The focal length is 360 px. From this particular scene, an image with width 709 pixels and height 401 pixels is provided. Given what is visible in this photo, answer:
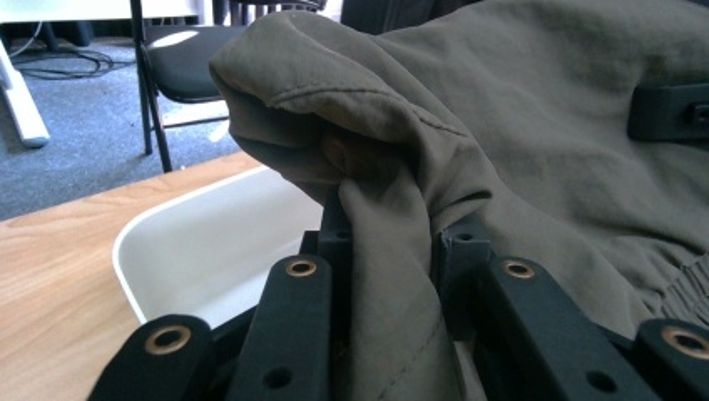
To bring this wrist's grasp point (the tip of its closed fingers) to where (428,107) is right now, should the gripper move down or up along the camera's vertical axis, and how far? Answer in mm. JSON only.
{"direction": "up", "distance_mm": 34}

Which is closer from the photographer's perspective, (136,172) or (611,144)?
(611,144)

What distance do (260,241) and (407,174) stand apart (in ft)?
0.854

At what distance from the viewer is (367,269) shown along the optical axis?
2.95 inches

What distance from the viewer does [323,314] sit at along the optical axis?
2.41 inches

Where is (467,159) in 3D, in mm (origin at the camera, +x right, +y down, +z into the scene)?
(30, -11, 97)

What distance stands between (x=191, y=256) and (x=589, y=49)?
0.926 ft

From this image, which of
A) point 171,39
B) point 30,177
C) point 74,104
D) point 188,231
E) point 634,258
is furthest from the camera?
point 74,104

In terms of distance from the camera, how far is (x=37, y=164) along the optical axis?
1183 millimetres

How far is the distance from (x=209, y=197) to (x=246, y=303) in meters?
0.095

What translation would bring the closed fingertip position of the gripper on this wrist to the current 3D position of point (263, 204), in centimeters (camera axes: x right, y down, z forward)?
(-8.7, -0.4, 19.5)

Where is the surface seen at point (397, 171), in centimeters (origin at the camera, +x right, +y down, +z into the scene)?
(1.1, -0.7, 9.1)

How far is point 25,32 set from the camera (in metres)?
1.557

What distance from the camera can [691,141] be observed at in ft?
0.532

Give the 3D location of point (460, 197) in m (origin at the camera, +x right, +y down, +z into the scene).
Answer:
(0.029, -0.001, 0.099)

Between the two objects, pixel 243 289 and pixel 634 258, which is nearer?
pixel 634 258

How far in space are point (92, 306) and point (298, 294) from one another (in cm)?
28.7

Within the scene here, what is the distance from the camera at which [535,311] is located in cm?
6.1

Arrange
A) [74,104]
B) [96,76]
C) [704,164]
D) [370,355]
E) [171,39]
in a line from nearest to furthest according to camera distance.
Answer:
[370,355] → [704,164] → [171,39] → [74,104] → [96,76]

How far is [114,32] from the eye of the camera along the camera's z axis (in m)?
1.832

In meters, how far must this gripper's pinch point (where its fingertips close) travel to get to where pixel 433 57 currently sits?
0.077

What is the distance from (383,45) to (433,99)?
0.173ft

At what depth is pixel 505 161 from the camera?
15.2cm

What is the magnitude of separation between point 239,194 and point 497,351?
24.6cm

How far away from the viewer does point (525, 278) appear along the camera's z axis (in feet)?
0.231

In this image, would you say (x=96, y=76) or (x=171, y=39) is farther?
(x=96, y=76)

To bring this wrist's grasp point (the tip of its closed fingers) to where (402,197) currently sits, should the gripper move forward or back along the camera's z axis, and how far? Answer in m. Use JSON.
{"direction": "back", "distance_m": 0.026}
